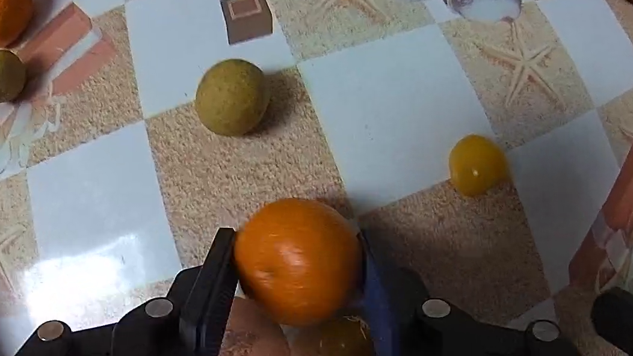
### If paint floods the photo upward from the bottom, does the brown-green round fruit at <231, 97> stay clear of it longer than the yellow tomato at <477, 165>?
Yes.

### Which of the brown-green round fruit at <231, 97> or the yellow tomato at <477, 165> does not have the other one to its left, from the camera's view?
The brown-green round fruit.

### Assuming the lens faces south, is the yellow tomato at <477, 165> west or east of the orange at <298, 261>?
West.

